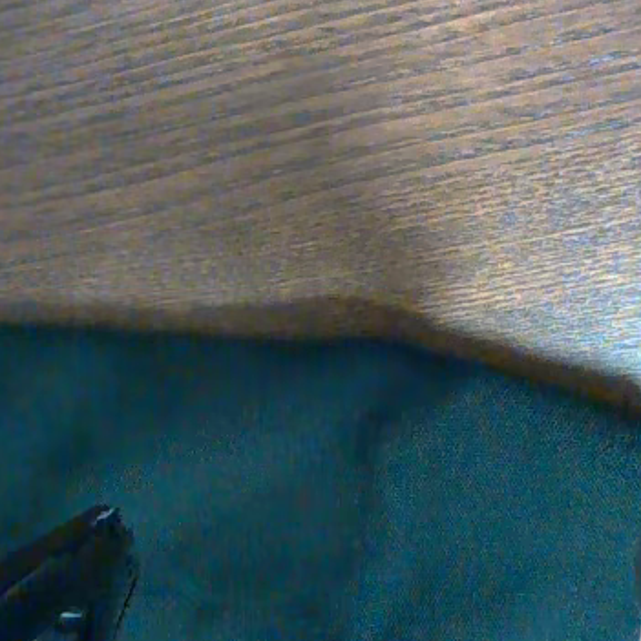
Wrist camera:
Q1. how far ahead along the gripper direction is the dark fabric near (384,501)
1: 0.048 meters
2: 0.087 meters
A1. 1

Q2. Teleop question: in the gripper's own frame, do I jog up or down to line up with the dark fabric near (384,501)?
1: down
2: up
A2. 1

